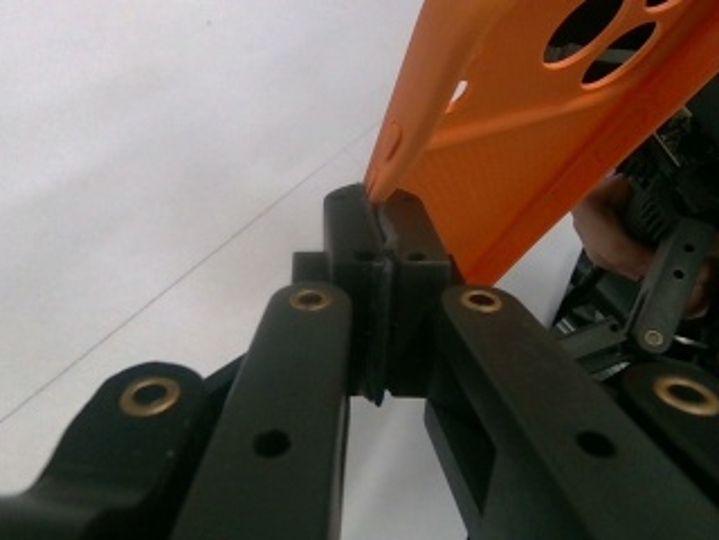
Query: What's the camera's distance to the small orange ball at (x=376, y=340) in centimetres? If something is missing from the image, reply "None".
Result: None
Query: Point to the case. If something is missing from the image, reply "None".
Result: (x=556, y=124)
